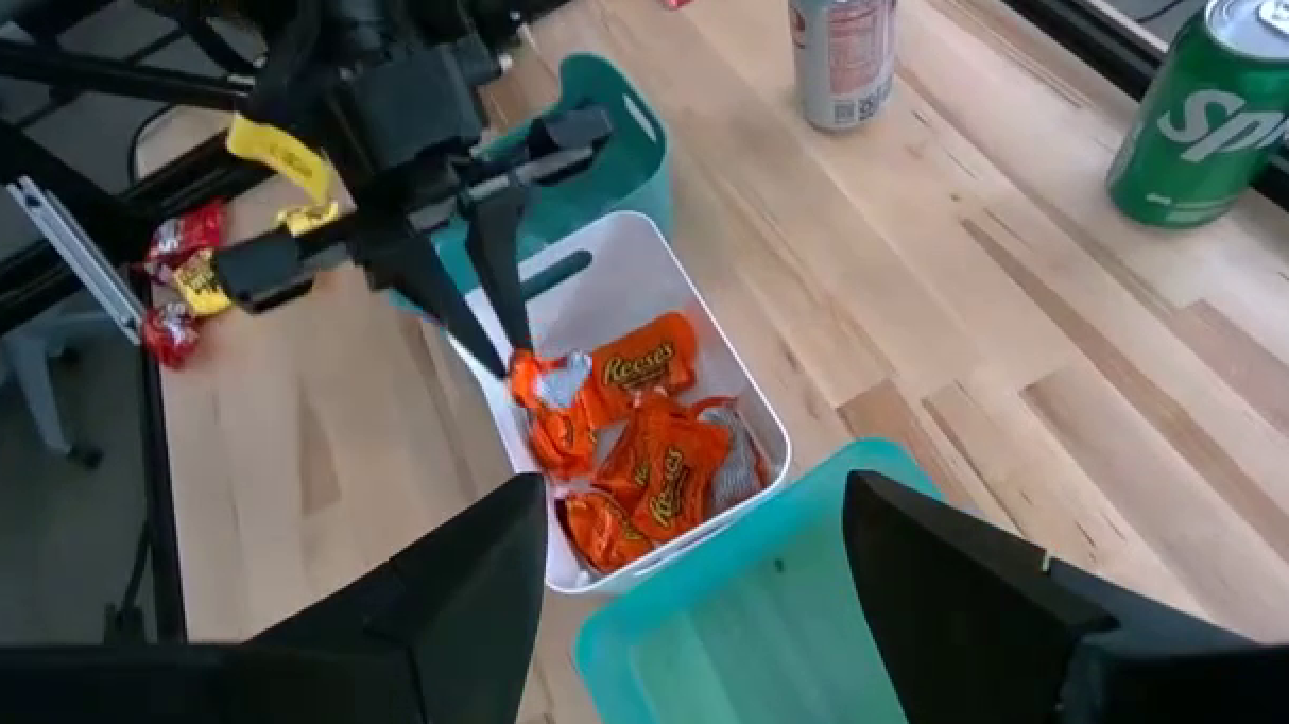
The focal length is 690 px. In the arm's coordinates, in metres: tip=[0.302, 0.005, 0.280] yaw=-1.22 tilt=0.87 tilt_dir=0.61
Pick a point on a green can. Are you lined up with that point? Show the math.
Green can: at (1224, 105)
Going straight down, the gripper lands at: (825, 665)
Offset right in the image ~ 0.214 m
Offset up in the image ~ 0.226 m
Image right, in the arm's axes = (cos(yaw), sin(yaw)) = (cos(-1.22), sin(-1.22)) = (0.344, -0.939)
Image up, in the arm's axes = (-sin(yaw), cos(yaw)) = (0.939, 0.344)
Move = offset right * image right + offset up * image up = 0.214 * (0.344, -0.939) + 0.226 * (0.939, 0.344) = (0.286, -0.123) m
New position = tip + move = (0.302, 0.005) + (0.286, -0.123) = (0.588, -0.118) m
Distance to move = sqrt(0.286**2 + (-0.123)**2) = 0.311 m
Lined up (within 0.02 m)? 0.311 >= 0.02, so no
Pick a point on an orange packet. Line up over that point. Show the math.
Orange packet: at (610, 542)
Going straight down, the gripper lands at: (825, 665)
Offset right in the image ~ -0.109 m
Offset up in the image ~ 0.065 m
Image right, in the arm's axes = (cos(yaw), sin(yaw)) = (cos(-1.22), sin(-1.22)) = (0.344, -0.939)
Image up, in the arm's axes = (-sin(yaw), cos(yaw)) = (0.939, 0.344)
Move = offset right * image right + offset up * image up = -0.109 * (0.344, -0.939) + 0.065 * (0.939, 0.344) = (0.024, 0.125) m
New position = tip + move = (0.302, 0.005) + (0.024, 0.125) = (0.326, 0.130) m
Distance to move = sqrt(0.024**2 + 0.125**2) = 0.127 m
Lined up already (within 0.02 m)? 0.127 >= 0.02, so no
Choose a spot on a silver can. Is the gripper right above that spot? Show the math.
Silver can: at (831, 30)
Going straight down, the gripper lands at: (825, 665)
Offset right in the image ~ 0.052 m
Offset up in the image ~ 0.347 m
Image right, in the arm's axes = (cos(yaw), sin(yaw)) = (cos(-1.22), sin(-1.22)) = (0.344, -0.939)
Image up, in the arm's axes = (-sin(yaw), cos(yaw)) = (0.939, 0.344)
Move = offset right * image right + offset up * image up = 0.052 * (0.344, -0.939) + 0.347 * (0.939, 0.344) = (0.344, 0.071) m
New position = tip + move = (0.302, 0.005) + (0.344, 0.071) = (0.646, 0.076) m
Distance to move = sqrt(0.344**2 + 0.071**2) = 0.351 m
Lined up (within 0.02 m)? 0.351 >= 0.02, so no
